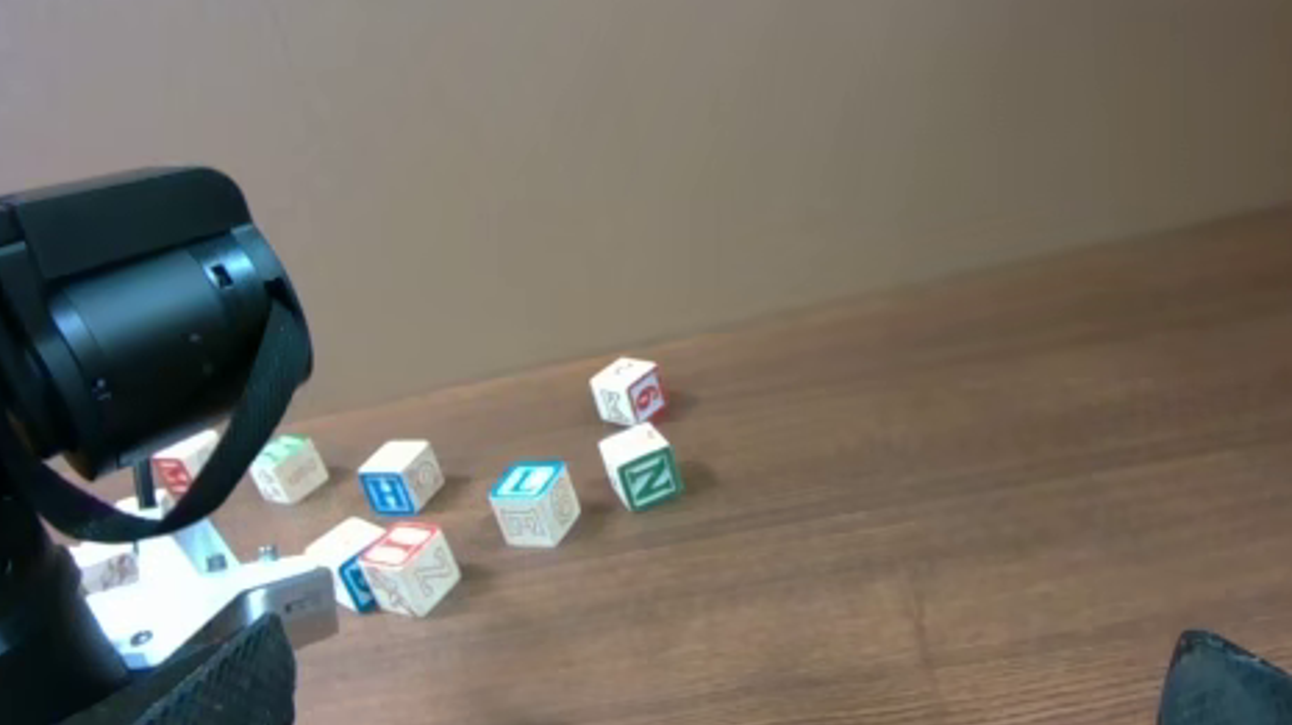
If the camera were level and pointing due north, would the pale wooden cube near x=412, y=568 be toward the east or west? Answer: west
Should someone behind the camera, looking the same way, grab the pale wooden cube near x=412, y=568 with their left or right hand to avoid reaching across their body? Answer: left
